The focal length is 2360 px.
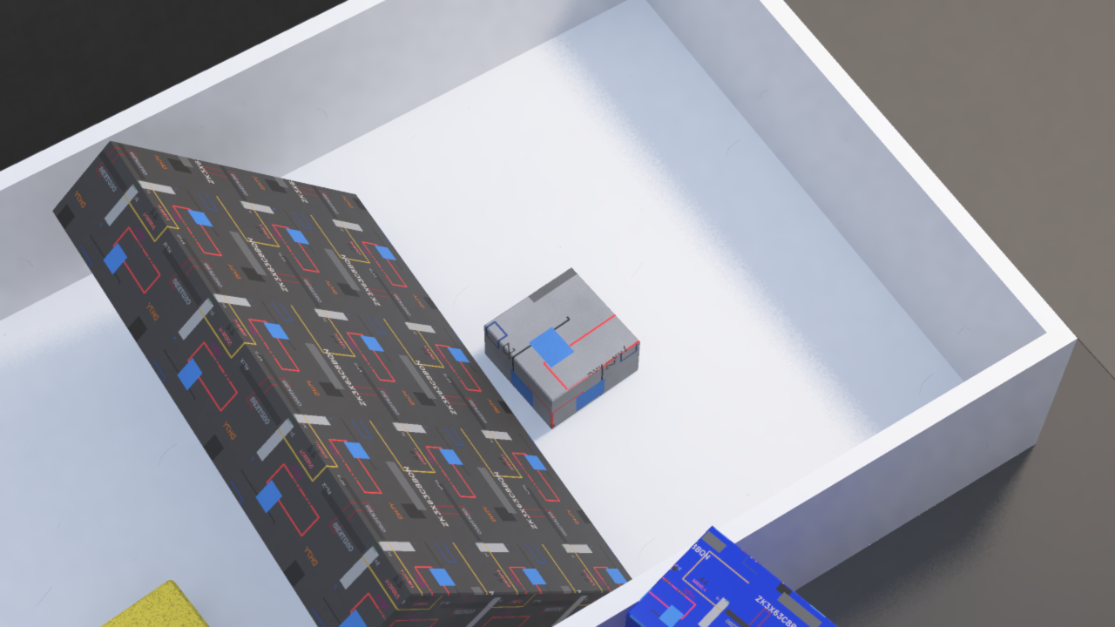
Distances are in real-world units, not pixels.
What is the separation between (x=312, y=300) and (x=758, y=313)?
28.6 centimetres

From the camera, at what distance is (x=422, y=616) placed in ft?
3.65

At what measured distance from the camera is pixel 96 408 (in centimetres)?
135.2

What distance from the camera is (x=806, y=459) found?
4.392 feet

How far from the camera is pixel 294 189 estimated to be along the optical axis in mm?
1331

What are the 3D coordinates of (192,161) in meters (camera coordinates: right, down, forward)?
(-0.195, -0.081, 1.264)

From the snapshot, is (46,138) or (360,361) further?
(46,138)

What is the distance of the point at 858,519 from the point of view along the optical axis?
1.27 meters

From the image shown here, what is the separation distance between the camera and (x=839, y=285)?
1.40m

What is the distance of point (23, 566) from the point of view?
4.269 ft

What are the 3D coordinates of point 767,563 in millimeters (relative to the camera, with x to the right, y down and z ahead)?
(110, 131, 1238)

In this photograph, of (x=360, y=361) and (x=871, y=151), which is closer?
(x=360, y=361)

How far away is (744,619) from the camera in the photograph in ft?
3.48

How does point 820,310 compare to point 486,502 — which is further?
point 820,310

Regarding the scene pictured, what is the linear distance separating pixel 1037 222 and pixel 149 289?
1.46 m

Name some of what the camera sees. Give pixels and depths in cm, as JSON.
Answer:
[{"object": "box", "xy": [334, 398], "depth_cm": 117.7}]

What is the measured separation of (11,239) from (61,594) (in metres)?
0.20

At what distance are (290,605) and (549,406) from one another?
0.594 feet
